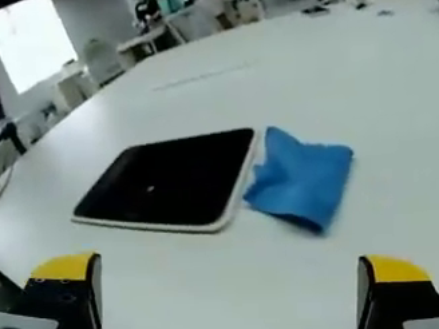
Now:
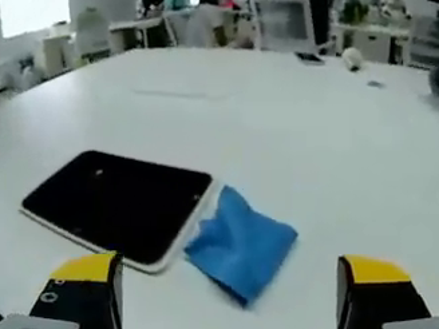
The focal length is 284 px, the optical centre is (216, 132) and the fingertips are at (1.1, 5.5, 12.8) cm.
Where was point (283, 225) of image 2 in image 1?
[336, 147]
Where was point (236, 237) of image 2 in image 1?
[292, 170]
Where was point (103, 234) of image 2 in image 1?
[160, 213]
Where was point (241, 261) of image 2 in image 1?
[304, 190]
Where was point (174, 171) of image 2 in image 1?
[216, 137]
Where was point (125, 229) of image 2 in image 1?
[180, 201]
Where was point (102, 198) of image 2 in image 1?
[151, 183]
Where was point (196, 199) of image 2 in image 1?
[243, 154]
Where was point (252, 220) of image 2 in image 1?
[304, 152]
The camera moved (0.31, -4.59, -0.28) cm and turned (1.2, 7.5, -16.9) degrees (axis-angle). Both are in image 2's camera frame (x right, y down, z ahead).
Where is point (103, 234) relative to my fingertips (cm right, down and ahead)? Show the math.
In image 1: (160, 213)
Lens distortion: too large to triangulate
Depth by eye ≈ 26.8 cm
Right of the camera ≈ -11.8 cm
Down from the camera ≈ 10.8 cm
Offset = (right, down, depth) − fingertips = (-11.8, 10.8, 26.8) − (1.1, 5.5, 12.8) = (-12.9, 5.3, 14.0) cm
Between the fingers? no
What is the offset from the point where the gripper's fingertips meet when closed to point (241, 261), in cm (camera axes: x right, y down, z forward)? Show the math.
In image 1: (304, 190)
Lens distortion: too large to triangulate
Depth by eye ≈ 22.5 cm
Right of the camera ≈ 2.2 cm
Down from the camera ≈ 11.1 cm
Offset = (right, down, depth) − fingertips = (2.2, 11.1, 22.5) − (1.1, 5.5, 12.8) = (1.1, 5.6, 9.7) cm
Between the fingers? no
